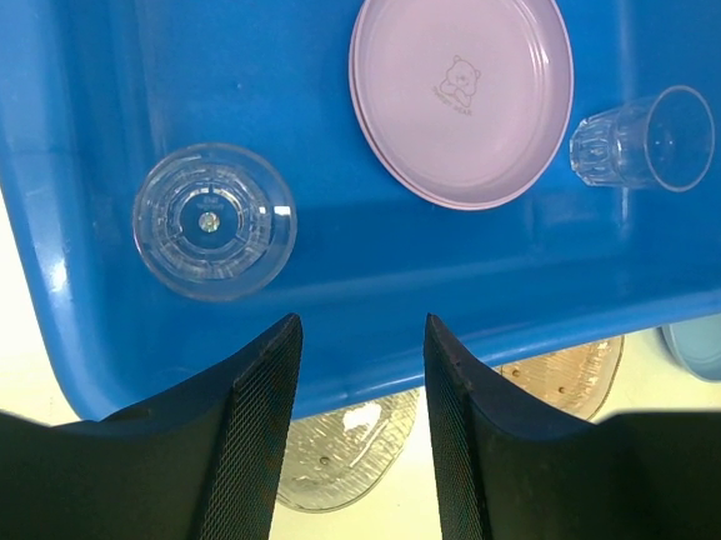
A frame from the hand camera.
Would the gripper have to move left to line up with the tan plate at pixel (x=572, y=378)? No
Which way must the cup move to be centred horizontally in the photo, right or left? Left
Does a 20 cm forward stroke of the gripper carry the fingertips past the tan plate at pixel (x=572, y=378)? Yes
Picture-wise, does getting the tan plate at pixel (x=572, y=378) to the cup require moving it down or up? Up
